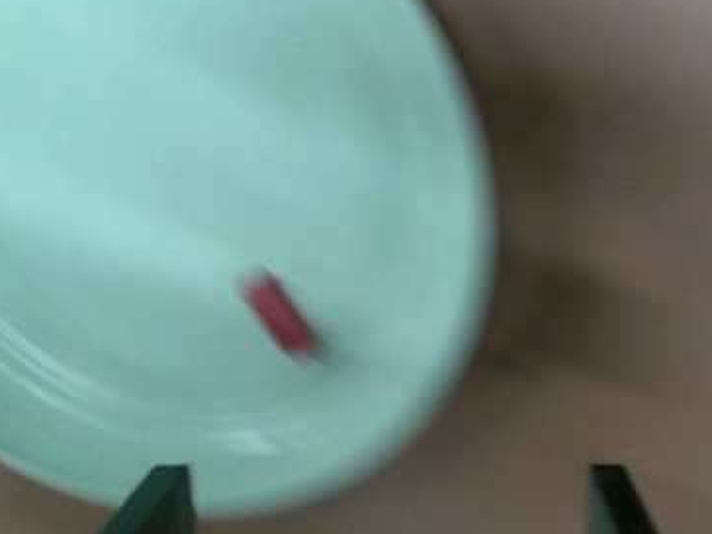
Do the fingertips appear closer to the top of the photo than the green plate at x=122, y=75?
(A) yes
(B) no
B
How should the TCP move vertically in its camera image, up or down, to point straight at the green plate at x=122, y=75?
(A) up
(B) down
A
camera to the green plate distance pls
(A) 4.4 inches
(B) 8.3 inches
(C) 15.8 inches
B
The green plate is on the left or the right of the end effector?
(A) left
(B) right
A
